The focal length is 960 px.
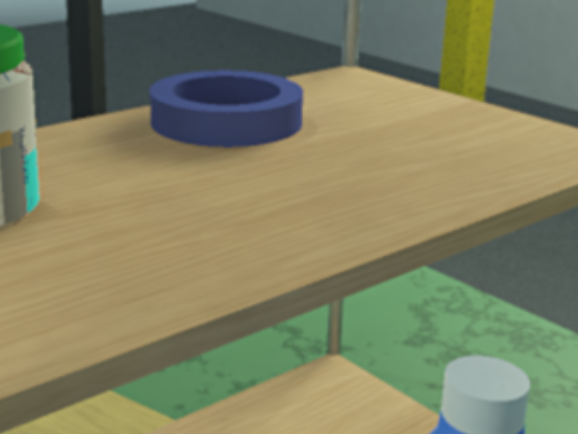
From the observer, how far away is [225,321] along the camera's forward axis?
41.8cm

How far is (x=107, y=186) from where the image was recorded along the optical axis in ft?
1.807

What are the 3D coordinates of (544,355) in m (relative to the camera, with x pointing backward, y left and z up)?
(-0.986, -0.254, -0.137)

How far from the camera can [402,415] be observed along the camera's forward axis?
33.60 inches

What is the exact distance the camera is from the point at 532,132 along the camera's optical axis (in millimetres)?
671

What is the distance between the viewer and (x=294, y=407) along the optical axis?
0.855m

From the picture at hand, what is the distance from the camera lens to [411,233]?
1.656 feet

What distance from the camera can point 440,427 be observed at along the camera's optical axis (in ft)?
1.203

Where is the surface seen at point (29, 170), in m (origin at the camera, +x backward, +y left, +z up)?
(-0.490, 0.136, 0.024)

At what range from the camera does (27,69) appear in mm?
484

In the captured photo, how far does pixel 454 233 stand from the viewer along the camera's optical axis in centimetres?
51.2
